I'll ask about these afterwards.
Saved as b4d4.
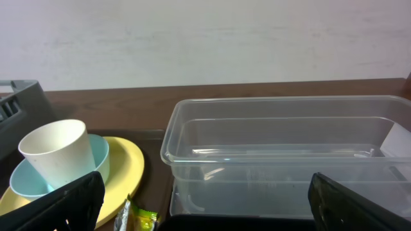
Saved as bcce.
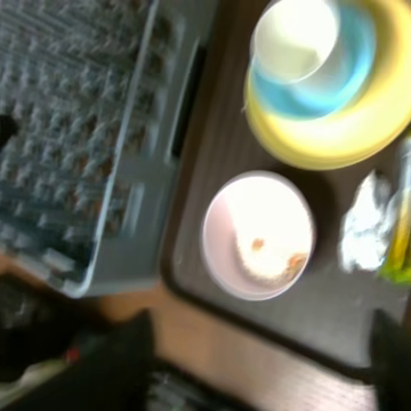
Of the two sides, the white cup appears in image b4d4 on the left.
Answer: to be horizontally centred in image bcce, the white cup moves left.
